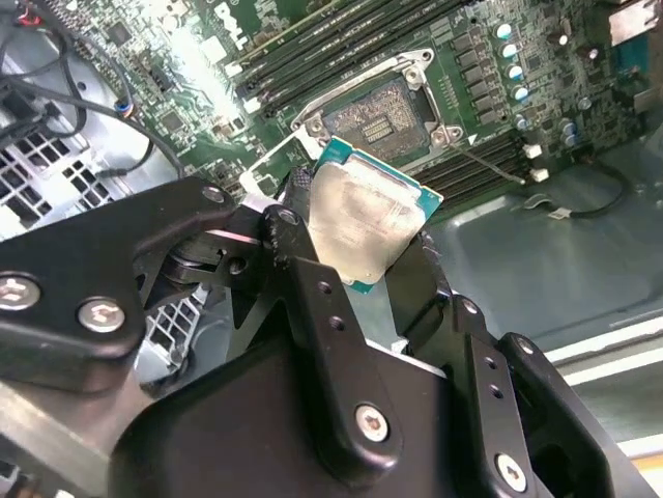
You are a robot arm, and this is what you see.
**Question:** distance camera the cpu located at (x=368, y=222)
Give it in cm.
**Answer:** 14.5

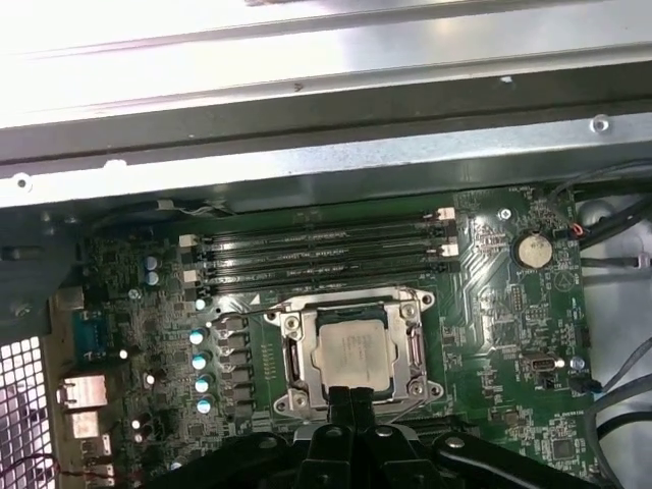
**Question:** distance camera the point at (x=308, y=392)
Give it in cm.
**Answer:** 24.1

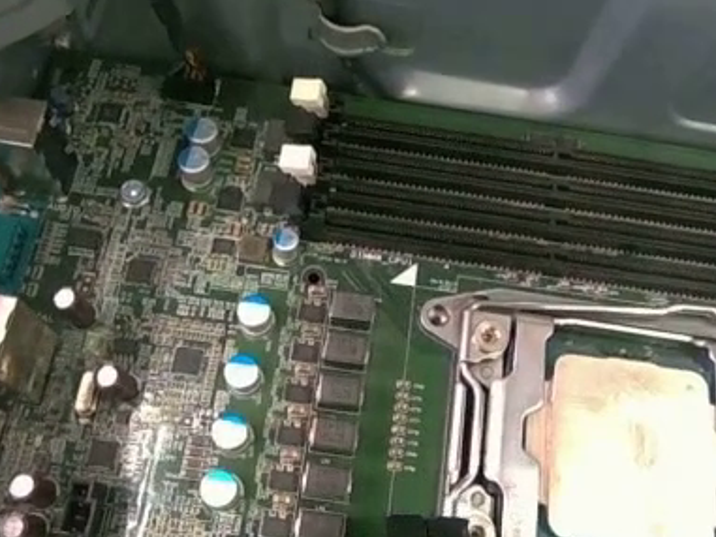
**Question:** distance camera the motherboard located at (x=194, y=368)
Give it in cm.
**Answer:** 17.9

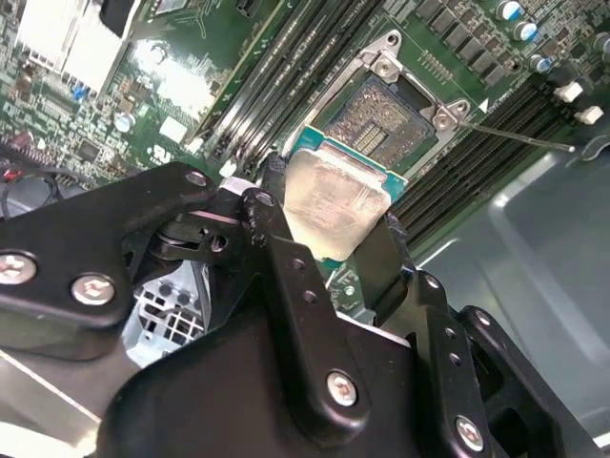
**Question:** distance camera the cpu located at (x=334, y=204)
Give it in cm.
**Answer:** 14.5

